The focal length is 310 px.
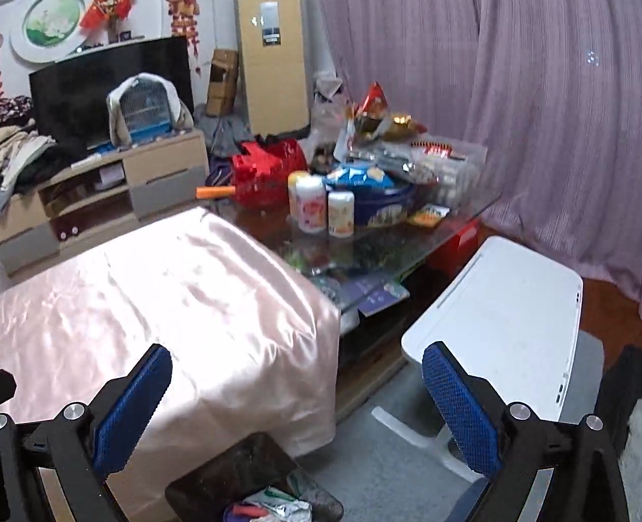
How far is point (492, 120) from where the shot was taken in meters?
1.289

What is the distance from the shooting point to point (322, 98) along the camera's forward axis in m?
2.015

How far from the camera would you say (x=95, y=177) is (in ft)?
4.477

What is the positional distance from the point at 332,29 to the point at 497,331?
7.215 feet

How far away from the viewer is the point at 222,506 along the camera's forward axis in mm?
440

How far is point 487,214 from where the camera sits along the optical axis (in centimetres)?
152.9

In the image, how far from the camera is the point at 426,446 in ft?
1.889

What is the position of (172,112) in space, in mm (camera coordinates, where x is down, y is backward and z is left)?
(-851, -1475, 826)

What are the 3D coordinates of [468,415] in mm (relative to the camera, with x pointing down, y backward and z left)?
(47, -81, -47)

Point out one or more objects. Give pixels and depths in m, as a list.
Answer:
- black bin (214, 481): 0.429 m

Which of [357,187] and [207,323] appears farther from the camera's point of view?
[357,187]

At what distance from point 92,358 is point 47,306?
0.222 m

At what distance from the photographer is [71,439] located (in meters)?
0.050

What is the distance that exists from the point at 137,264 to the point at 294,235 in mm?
330

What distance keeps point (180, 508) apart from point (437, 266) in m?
0.797

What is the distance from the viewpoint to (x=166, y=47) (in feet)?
4.950

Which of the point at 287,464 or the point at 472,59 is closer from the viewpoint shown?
the point at 287,464

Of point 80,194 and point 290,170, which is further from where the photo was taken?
point 80,194
